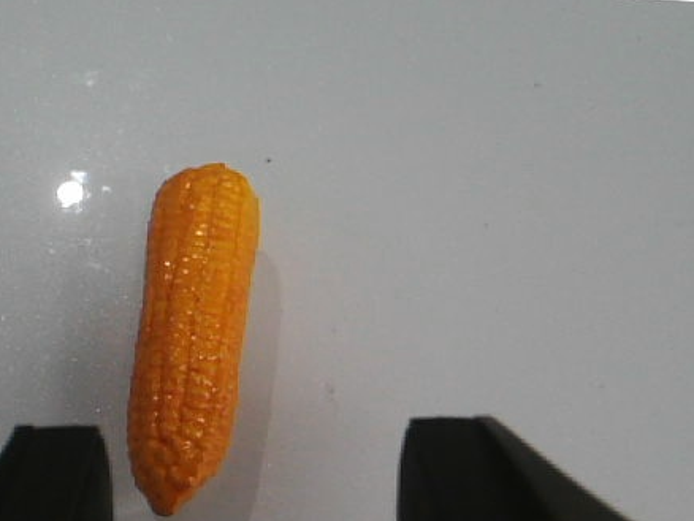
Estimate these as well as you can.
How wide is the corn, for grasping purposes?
38 mm
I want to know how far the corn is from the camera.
298 mm
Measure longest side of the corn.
134 mm
